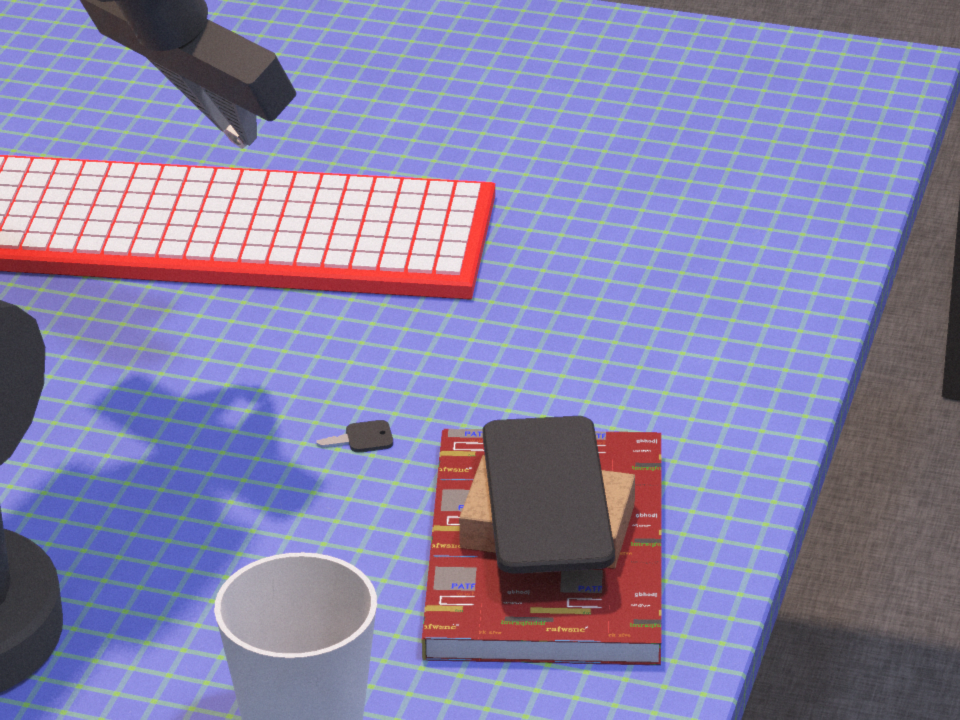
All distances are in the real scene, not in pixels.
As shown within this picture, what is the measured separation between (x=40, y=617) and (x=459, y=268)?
17.53 inches

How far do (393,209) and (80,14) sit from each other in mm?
397

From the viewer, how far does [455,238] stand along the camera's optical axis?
2.106 meters

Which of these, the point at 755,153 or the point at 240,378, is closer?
the point at 240,378

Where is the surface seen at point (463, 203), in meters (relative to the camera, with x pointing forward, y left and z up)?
(2.142, 0.011, 0.109)

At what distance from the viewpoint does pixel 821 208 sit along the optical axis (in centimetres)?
216.1

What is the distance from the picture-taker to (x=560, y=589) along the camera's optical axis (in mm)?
1801

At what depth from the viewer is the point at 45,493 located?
75.18 inches

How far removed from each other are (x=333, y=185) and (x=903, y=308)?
115.5 cm

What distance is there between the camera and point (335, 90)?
2303 millimetres

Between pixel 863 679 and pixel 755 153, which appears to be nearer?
pixel 755 153

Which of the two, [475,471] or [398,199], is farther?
[398,199]

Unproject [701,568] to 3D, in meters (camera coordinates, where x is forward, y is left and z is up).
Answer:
(1.841, -0.132, -0.124)

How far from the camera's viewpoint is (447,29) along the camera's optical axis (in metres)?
2.375

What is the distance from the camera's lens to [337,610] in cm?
170.2

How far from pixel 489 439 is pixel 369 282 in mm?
246

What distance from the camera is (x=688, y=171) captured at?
220.3 cm
